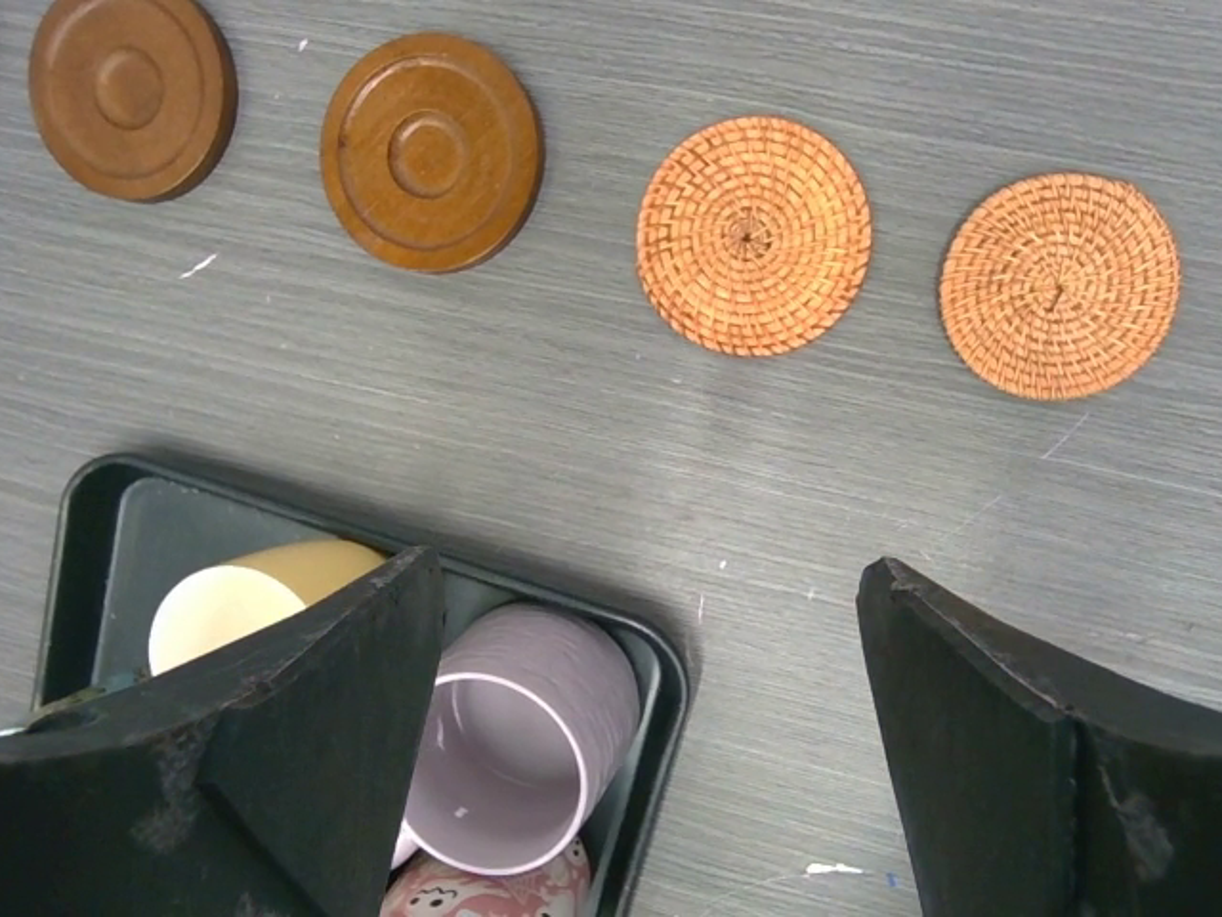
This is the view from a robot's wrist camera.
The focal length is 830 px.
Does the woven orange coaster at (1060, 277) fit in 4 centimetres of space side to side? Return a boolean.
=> false
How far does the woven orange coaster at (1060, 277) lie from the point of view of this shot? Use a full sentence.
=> The distance between the lens and the woven orange coaster at (1060, 277) is 35.8 centimetres.
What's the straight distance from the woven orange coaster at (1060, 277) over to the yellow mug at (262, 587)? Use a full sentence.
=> The distance of the woven orange coaster at (1060, 277) from the yellow mug at (262, 587) is about 36.0 centimetres.
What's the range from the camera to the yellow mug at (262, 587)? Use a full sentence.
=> The distance between the lens and the yellow mug at (262, 587) is 32.9 centimetres.
